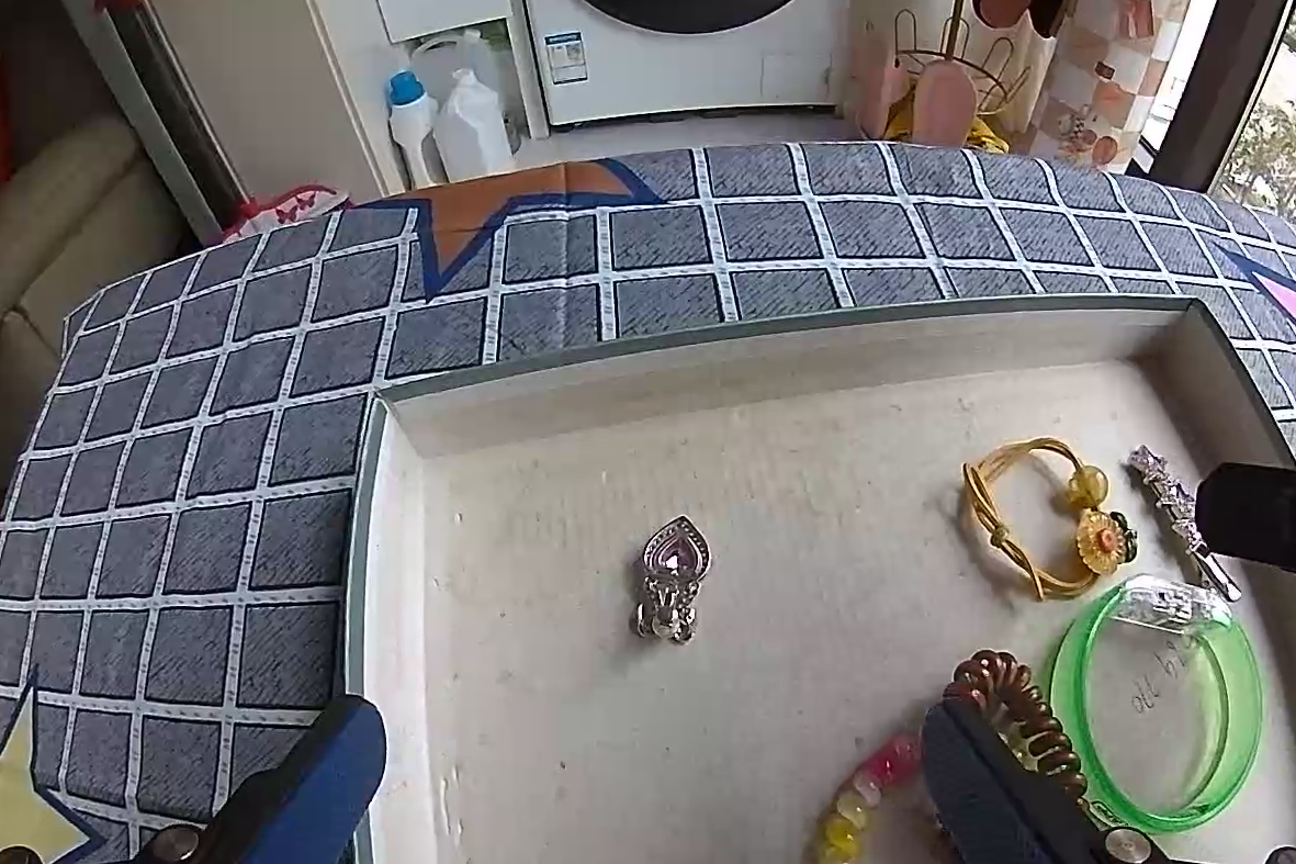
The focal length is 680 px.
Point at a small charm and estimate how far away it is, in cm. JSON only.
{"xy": [677, 559], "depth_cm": 17.9}
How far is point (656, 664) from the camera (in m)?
0.174
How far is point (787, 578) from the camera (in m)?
0.182
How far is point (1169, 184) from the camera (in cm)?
80.9
